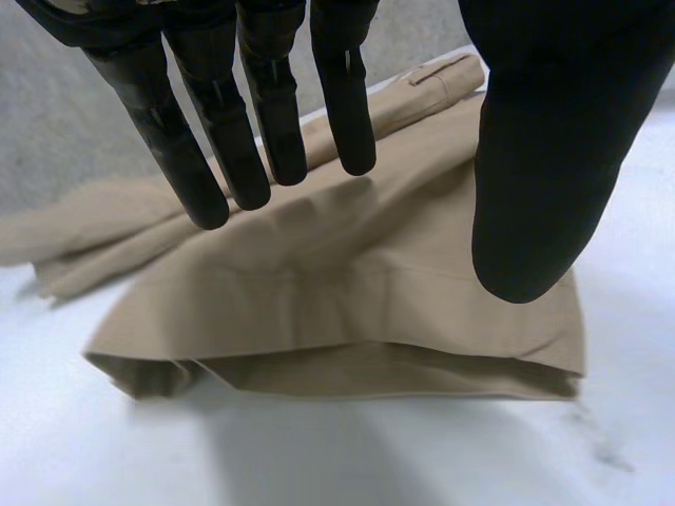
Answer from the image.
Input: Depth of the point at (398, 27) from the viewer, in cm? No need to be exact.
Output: 81 cm.
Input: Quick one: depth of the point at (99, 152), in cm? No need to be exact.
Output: 61 cm.
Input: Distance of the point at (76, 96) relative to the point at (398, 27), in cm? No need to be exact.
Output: 58 cm.
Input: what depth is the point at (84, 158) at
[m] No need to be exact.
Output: 0.60 m.
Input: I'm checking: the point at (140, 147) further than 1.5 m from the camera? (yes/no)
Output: No.
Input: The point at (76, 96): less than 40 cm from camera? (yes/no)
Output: No.
